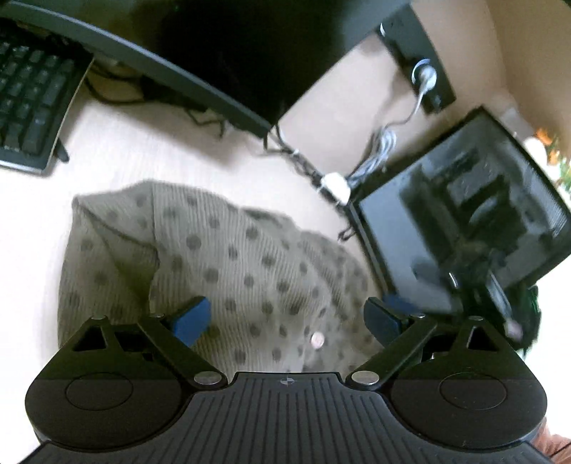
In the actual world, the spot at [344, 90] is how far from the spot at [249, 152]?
approx. 21.5 centimetres
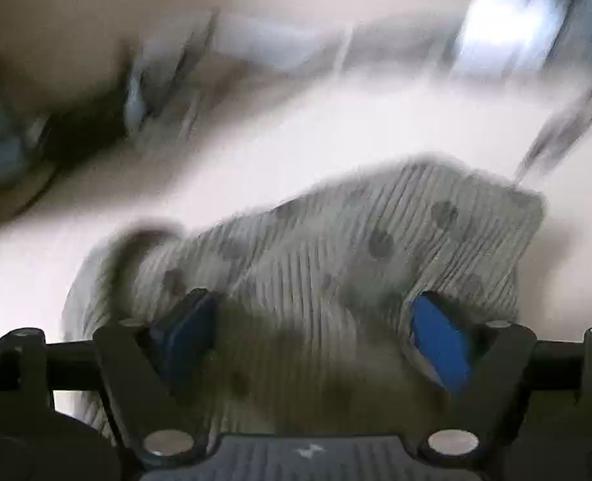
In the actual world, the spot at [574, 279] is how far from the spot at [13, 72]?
approx. 52.0 centimetres
